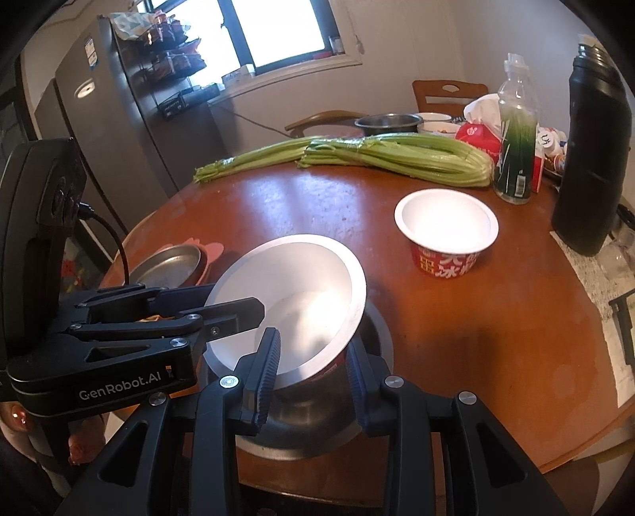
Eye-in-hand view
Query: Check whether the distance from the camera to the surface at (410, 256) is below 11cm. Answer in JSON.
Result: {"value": false}
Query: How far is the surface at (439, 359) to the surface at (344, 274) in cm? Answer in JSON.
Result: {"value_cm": 11.4}
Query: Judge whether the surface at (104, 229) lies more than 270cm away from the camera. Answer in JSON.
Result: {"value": false}
